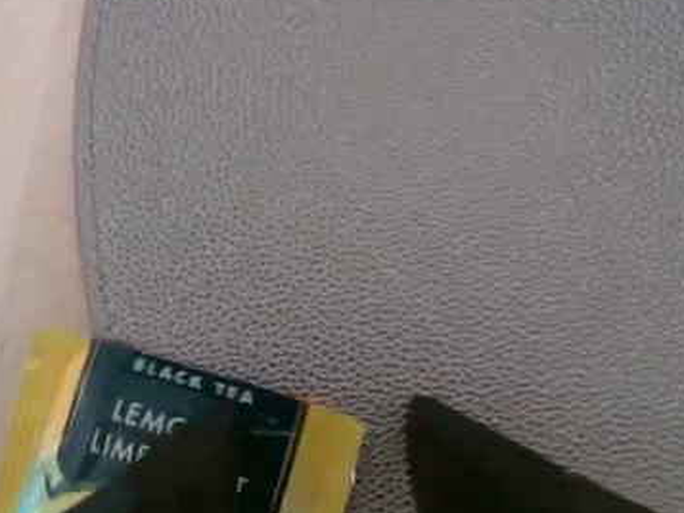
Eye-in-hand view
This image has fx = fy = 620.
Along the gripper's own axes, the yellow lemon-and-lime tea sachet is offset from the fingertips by 4 centimeters left, 0 centimeters up and 0 centimeters forward.
